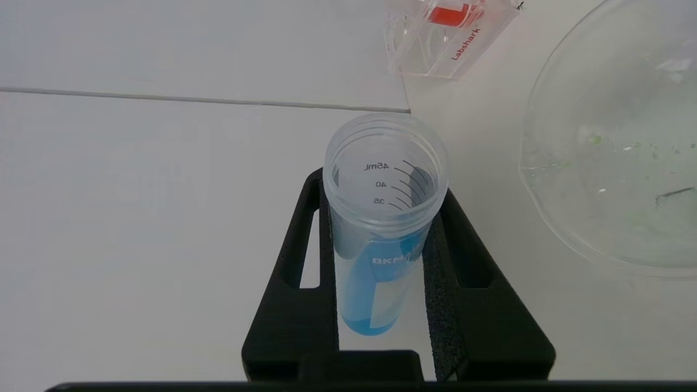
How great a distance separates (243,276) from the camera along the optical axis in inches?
12.43

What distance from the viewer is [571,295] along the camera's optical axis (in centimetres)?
25.3

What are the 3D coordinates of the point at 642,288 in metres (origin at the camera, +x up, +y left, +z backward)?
(-0.056, -0.177, -0.207)

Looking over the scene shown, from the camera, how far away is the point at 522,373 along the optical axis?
0.07m

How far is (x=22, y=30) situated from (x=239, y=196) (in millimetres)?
265

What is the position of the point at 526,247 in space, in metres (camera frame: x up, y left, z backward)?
(-0.045, -0.153, -0.293)

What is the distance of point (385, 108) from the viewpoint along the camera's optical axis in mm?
434

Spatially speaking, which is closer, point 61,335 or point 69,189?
point 61,335

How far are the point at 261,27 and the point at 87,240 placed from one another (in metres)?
0.29

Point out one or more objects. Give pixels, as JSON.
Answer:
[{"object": "beaker", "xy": [616, 152]}]

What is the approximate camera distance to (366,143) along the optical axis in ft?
0.38

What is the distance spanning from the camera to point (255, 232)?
33.4cm

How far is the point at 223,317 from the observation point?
29.8cm

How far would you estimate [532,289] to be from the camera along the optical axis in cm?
28.8

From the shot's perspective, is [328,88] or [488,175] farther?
[328,88]

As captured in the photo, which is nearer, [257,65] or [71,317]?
[71,317]

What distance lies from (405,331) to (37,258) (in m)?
0.33
